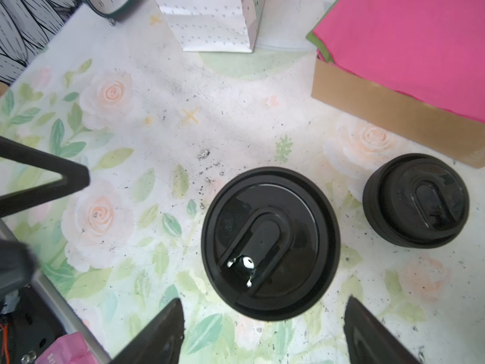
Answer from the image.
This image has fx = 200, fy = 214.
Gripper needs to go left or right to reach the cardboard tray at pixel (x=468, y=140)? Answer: Right.
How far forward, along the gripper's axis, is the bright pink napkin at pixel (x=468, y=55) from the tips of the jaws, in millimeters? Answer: 184 millimeters.
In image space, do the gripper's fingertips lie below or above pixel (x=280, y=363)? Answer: Above.
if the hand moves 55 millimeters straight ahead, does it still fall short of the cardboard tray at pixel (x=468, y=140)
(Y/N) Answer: Y.
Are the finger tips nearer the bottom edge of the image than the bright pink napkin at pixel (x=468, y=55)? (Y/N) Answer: Y.
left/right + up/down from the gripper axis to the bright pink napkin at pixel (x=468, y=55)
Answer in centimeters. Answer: 20.8 centimeters to the right / 11.0 centimeters up.
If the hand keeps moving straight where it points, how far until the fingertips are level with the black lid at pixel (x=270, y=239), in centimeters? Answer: 2.9 centimeters.
